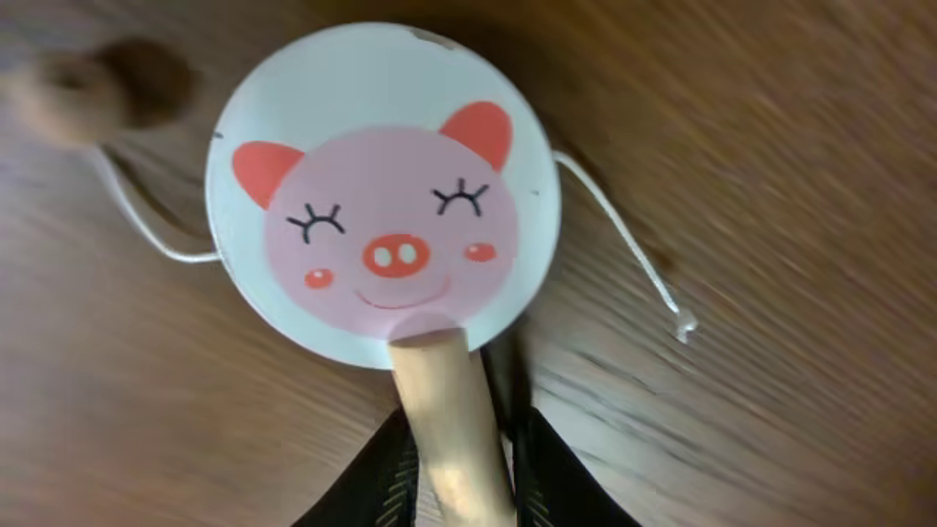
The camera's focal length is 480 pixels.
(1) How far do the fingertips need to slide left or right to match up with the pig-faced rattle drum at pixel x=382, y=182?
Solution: From here, 1.0 cm left.
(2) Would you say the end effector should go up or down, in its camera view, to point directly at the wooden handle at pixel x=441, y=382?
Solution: Up, in its own frame.
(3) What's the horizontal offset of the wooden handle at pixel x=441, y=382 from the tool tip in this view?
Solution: Roughly 0.4 cm left.
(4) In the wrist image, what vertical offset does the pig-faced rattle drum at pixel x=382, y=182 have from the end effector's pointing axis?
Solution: Approximately 5.5 cm up.
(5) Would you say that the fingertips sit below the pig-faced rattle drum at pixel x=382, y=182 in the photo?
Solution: Yes.
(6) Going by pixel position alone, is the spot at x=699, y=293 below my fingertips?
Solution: No.
